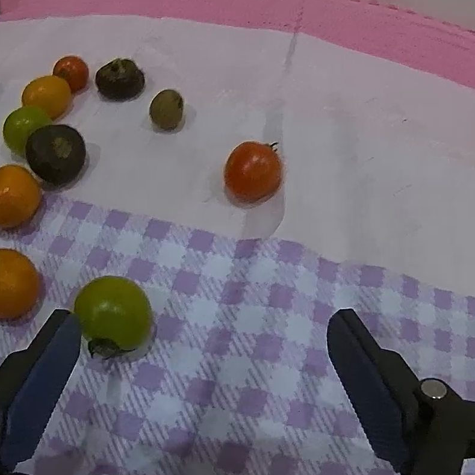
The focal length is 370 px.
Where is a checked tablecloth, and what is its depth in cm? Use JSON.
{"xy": [266, 286], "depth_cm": 18.0}
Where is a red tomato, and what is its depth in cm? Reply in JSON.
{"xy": [251, 170], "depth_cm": 20.0}
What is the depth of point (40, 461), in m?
0.133
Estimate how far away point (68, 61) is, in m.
0.264
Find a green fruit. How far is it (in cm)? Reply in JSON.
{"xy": [23, 126], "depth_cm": 21.9}
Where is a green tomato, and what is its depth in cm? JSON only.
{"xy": [112, 312], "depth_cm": 14.7}
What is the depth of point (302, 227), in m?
0.201
